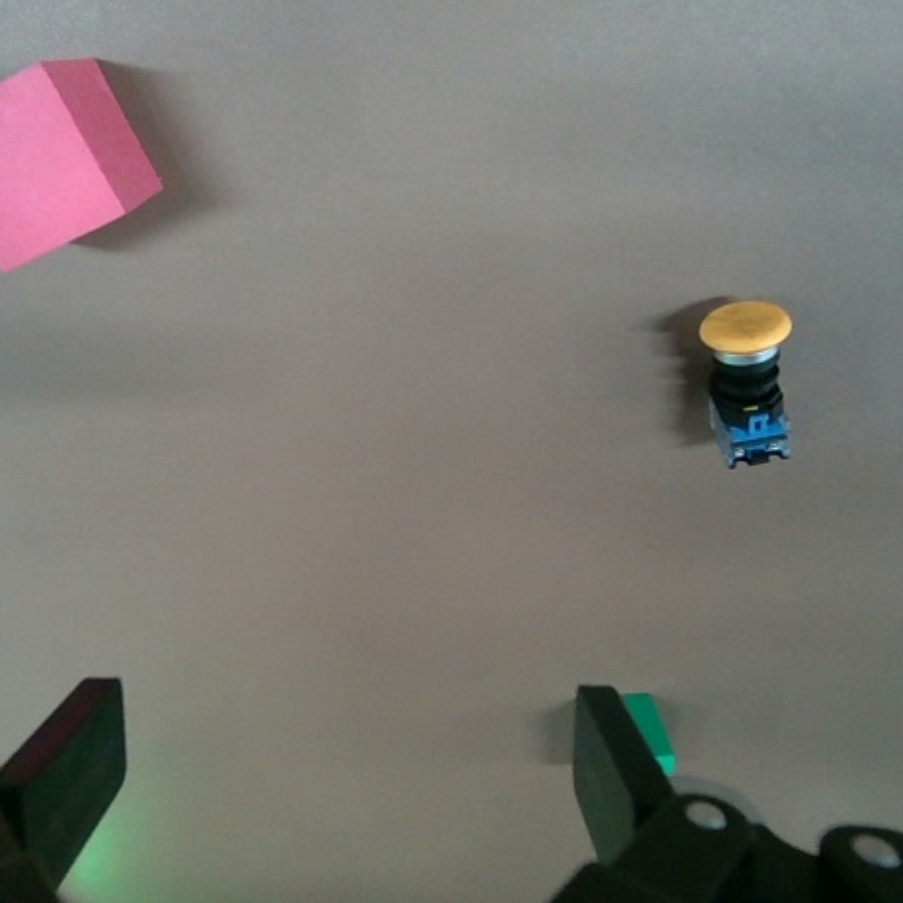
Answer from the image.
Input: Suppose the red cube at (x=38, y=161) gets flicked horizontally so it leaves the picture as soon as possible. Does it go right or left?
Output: left
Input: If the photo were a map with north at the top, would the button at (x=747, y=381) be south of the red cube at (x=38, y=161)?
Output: yes
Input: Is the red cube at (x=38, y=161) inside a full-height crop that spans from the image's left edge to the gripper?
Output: yes
